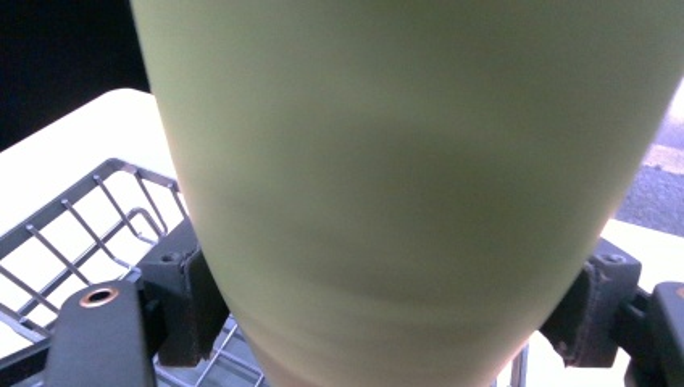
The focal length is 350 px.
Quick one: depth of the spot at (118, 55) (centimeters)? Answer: 96.5 centimeters
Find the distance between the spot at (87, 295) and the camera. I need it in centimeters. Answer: 6.4 centimeters
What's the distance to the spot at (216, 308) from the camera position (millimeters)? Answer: 81 millimeters
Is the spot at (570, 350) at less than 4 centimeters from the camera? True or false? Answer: false
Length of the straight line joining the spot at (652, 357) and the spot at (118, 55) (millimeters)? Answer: 1199 millimeters
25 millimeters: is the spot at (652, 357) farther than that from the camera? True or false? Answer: true
